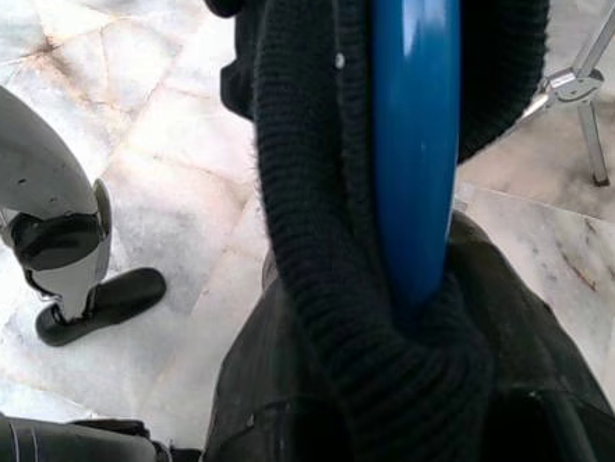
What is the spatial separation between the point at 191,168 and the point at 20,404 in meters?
0.450

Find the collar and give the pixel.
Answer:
(367, 341)

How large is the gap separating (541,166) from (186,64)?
0.709 metres

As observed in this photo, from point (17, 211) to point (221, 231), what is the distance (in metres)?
0.471

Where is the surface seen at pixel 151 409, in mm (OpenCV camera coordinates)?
(-227, 262, 838)

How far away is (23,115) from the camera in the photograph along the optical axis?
0.438 meters

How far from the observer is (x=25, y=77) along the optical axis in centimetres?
106.4

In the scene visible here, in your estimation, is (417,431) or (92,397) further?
(92,397)

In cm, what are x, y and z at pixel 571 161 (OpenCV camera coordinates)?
(52.0, -13.8, 107.6)

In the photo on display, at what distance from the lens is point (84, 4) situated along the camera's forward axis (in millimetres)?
1144

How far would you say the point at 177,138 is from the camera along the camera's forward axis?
1033mm

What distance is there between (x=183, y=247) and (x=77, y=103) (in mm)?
342

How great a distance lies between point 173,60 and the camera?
110.2 cm

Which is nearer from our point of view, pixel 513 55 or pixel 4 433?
pixel 513 55

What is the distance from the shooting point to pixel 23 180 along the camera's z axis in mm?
457

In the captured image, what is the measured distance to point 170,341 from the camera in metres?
0.882

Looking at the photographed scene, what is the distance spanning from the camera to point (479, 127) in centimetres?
6.9

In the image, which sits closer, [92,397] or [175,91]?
[92,397]
